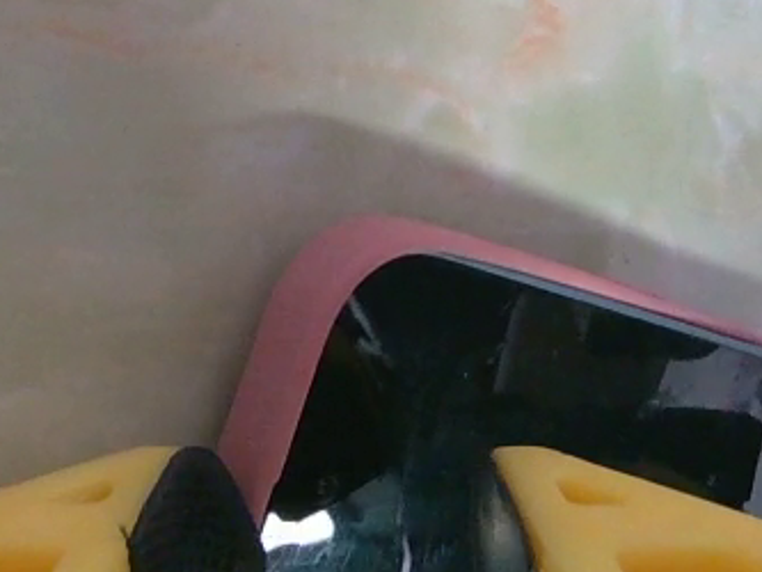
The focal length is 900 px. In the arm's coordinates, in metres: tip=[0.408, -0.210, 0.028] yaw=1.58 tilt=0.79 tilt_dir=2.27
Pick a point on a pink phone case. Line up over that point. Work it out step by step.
Pink phone case: at (282, 360)
Going straight down, the gripper lands at: (312, 421)
Error right in the picture ~ -0.003 m
Error up in the picture ~ 0.007 m
Picture right, in the arm's axes = (cos(yaw), sin(yaw)) = (cos(1.58), sin(1.58)) = (-0.009, 1.000)
Picture up, in the arm's axes = (-sin(yaw), cos(yaw)) = (-1.000, -0.009)
Move = error right * picture right + error up * picture up = -0.003 * (-0.009, 1.000) + 0.007 * (-1.000, -0.009) = (-0.007, -0.003) m
Target = tip + move = (0.408, -0.210) + (-0.007, -0.003) = (0.401, -0.213) m
Distance to move = sqrt((-0.007)**2 + (-0.003)**2) = 0.008 m
Lined up before the move (within 0.02 m)? 0.008 < 0.02, so yes
